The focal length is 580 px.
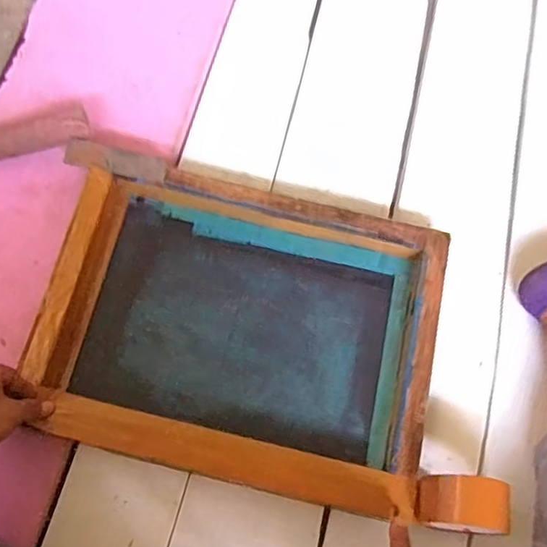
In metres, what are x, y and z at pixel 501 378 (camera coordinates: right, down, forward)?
(0.271, 0.128, 0.696)

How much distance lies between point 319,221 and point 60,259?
32.1 cm

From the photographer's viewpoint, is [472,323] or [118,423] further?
[472,323]

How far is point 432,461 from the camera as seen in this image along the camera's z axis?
25.74 inches

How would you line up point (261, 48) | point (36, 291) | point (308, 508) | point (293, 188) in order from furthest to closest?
1. point (261, 48)
2. point (293, 188)
3. point (36, 291)
4. point (308, 508)

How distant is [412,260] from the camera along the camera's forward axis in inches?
28.87

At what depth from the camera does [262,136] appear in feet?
2.698

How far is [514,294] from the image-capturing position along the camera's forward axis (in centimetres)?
74.5

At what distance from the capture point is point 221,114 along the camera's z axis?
0.826m

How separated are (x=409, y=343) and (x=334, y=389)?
10.5 cm

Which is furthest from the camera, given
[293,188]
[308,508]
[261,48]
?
[261,48]

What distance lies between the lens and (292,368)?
0.694m

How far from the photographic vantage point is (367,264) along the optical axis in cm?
74.3

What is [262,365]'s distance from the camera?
69.4 cm

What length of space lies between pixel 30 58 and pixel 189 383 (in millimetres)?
506

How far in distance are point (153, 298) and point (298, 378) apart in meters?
0.204

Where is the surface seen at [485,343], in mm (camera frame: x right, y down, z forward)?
(258, 88, 721)

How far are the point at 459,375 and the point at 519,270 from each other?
0.156m

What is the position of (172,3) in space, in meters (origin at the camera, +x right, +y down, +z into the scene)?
(-0.148, -0.382, 0.886)

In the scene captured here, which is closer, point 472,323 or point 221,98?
point 472,323

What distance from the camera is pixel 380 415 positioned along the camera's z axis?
0.672 meters

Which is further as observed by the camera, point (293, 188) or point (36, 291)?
point (293, 188)

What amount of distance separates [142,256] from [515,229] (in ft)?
1.585
